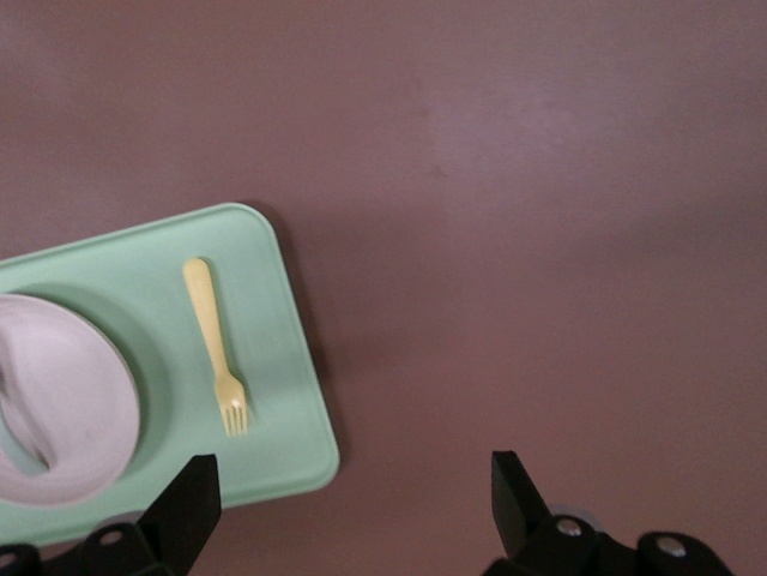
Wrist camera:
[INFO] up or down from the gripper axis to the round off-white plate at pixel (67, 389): down
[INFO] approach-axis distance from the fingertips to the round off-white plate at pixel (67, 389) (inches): 10
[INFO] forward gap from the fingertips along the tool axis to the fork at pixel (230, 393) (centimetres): 24
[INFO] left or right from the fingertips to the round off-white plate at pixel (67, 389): left
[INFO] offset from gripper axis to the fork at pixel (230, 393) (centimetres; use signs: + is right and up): (-12, -6)
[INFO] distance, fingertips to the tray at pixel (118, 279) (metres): 0.32
